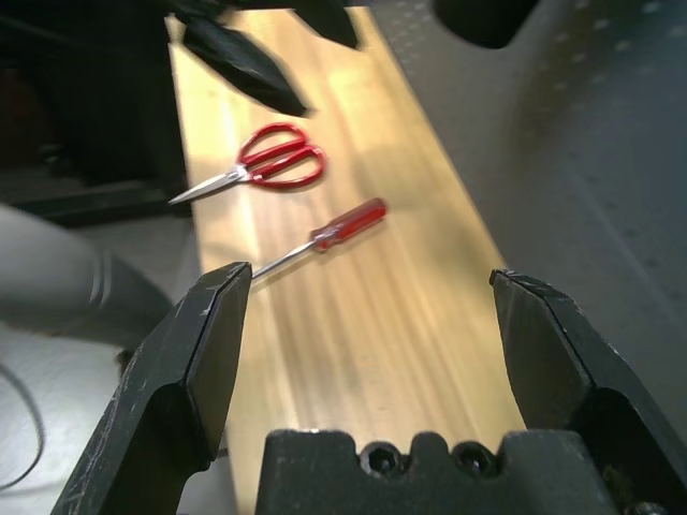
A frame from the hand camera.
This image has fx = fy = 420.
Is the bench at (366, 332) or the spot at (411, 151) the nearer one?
the bench at (366, 332)
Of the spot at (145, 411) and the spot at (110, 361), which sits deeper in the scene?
the spot at (110, 361)
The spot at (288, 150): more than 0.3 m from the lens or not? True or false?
true
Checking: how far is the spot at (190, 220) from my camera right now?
1.119 m
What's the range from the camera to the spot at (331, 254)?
0.408 m
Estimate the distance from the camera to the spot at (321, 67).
0.556 m
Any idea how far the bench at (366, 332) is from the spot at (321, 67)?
0.368 m
